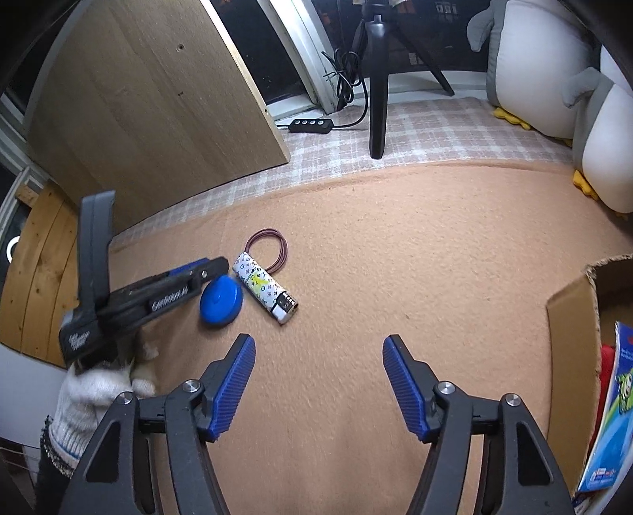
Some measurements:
- i need the depth for the spot at pixel (x=119, y=265)
(in cm) Just the number.
= 38.6
- Range to the spot at pixel (x=419, y=245) in cm? Just the number.
= 18.9
- Quick check: how far is the spot at pixel (x=127, y=199) from the spot at pixel (x=419, y=245) in cm? Just the number.
= 50.8
- What's the depth to the spot at pixel (x=379, y=145) in cm? Just the number.
= 23.4
- Distance of the spot at pixel (x=389, y=147) from the lens in cm? Just the number.
= 24.7
- The spot at pixel (x=444, y=189) — depth in cm? Just the number.
= 19.9
- How much distance separates the camera from the spot at pixel (x=127, y=199) in cm? Just the number.
= 36.0
